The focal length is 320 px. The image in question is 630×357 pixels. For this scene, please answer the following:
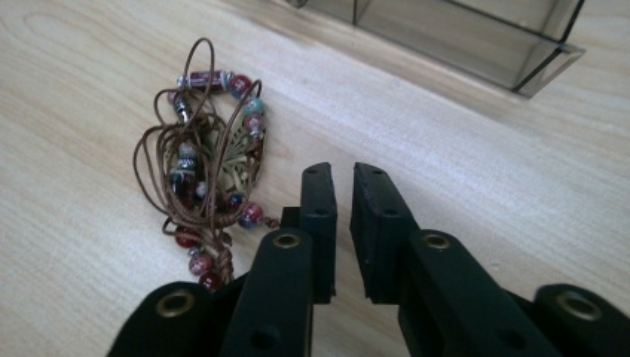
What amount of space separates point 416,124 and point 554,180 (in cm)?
5.5

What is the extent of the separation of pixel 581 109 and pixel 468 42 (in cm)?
5.1

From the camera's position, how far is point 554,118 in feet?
0.411

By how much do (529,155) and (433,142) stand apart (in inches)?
1.43

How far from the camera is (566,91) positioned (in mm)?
128

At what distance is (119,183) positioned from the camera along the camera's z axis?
0.430 feet

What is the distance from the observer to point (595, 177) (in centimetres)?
11.9

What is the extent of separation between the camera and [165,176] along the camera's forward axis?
0.402 feet

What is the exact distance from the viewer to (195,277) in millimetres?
119

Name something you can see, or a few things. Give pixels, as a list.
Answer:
- bracelet (207, 171)

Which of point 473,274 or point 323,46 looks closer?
point 473,274

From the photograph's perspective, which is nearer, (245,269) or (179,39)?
(245,269)

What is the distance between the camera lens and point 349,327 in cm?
11.2

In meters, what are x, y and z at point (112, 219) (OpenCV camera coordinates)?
(-0.080, 0.016, 0.127)

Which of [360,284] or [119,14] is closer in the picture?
[360,284]

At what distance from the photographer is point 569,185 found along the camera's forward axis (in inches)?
4.67

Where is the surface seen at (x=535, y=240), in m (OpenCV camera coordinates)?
(0.080, 0.022, 0.115)

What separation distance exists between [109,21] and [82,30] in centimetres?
1.3
